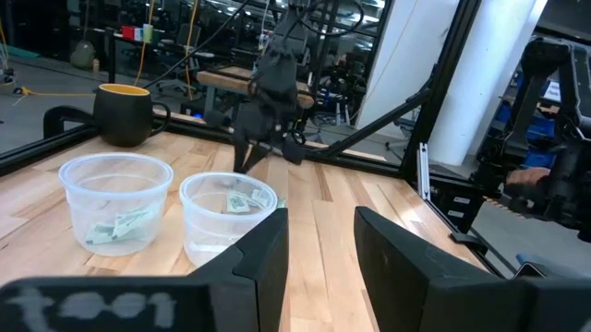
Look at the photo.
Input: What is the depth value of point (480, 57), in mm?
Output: approx. 2870 mm
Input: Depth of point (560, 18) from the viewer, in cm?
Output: approx. 347.1 cm
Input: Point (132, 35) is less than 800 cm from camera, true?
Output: yes
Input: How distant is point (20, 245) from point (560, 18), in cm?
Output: approx. 496.7 cm
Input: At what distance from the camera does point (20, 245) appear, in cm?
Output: approx. 29.5 cm
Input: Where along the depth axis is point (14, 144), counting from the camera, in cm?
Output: approx. 208.9 cm
